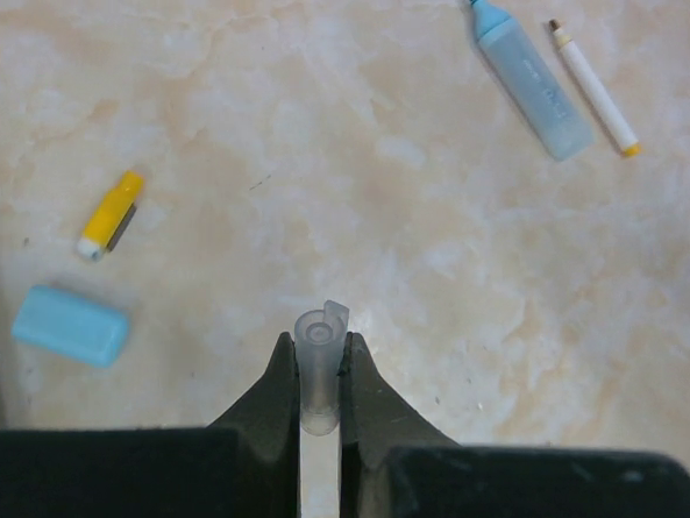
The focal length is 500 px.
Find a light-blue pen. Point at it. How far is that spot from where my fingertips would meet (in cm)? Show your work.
Where the fingertips would meet: pixel (325, 345), depth ≈ 14.9 cm
Light-blue pen: pixel (559, 122), depth ≈ 26.2 cm
Forward = object depth - fingertip depth = 26.2 - 14.9 = 11.3 cm
Right of the fingertips ≈ 12.2 cm
Down from the fingertips ≈ -10.1 cm
Total distance = √(forward² + right² + down²) = √(11.3² + 12.2² + (-10.1)²) = 19.5 cm
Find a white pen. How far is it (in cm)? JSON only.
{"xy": [603, 105], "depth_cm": 27.6}
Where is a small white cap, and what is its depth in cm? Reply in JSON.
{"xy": [90, 249], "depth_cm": 20.9}
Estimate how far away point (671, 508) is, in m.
0.032
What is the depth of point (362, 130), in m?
0.253
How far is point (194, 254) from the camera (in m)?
0.228
